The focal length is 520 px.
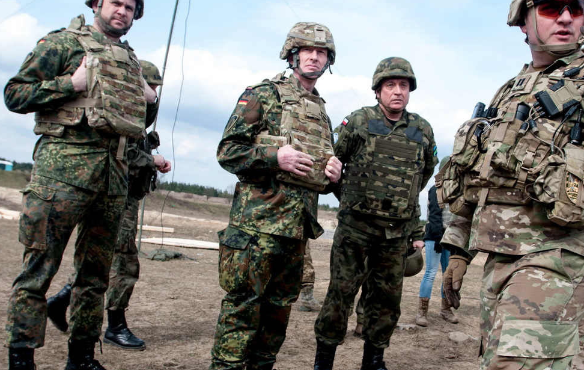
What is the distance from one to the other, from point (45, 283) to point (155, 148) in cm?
231

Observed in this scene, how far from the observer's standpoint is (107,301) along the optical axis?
5070mm

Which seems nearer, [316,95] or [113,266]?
[316,95]

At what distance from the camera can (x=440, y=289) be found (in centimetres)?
1003

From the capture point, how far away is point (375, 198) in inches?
169

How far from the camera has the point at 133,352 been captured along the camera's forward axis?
4.66 meters

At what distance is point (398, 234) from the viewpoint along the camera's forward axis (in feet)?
13.9

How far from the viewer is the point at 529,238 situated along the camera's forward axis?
7.66ft

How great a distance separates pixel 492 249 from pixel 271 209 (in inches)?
58.1

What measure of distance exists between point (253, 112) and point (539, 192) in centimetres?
198

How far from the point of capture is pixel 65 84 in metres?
3.38

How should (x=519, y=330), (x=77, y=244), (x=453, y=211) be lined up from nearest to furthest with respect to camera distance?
(x=519, y=330), (x=453, y=211), (x=77, y=244)

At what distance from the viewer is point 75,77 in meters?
3.41

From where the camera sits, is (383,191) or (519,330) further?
(383,191)

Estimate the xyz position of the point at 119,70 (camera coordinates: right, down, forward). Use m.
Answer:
(-1.18, -0.79, 3.63)

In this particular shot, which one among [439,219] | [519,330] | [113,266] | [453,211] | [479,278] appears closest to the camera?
[519,330]

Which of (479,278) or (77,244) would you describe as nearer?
(77,244)

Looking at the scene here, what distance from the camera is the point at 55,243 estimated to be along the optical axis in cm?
333

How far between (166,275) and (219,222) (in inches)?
389

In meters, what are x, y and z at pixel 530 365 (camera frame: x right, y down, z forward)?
(0.97, 0.74, 2.06)

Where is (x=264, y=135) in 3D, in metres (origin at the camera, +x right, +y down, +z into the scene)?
(-0.18, -0.34, 3.54)

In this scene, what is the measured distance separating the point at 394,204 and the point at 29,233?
2.66m

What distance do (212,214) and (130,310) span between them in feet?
58.9
